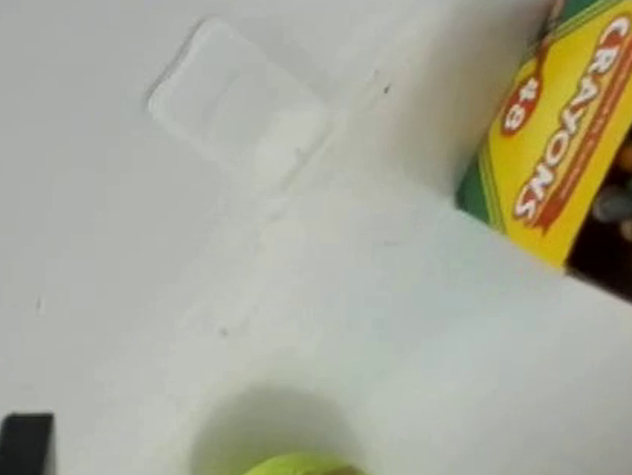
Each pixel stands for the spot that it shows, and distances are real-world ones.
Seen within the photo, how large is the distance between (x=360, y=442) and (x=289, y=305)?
0.058 metres

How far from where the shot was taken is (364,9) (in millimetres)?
365

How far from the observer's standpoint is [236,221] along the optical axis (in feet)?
1.215

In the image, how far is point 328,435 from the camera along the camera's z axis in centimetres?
39.7

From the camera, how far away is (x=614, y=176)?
1.004ft

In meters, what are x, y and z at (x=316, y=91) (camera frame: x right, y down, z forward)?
(-0.001, -0.047, 0.368)

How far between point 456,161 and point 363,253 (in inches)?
1.68

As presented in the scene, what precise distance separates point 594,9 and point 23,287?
7.62 inches

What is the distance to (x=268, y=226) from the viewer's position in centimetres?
37.3

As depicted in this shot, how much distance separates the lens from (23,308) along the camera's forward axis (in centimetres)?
36.0

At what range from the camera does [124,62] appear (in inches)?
13.80

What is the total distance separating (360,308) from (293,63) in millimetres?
86

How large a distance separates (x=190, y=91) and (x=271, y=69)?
2.7cm

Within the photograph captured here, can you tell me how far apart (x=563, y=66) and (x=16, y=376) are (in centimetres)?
19.8

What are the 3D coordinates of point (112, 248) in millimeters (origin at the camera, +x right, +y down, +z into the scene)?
(-67, 4, 362)

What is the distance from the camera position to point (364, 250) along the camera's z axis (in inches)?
15.09

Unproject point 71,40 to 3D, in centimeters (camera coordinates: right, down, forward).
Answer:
(-7.6, -6.1, 34.5)

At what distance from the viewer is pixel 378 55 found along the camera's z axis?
0.370 meters
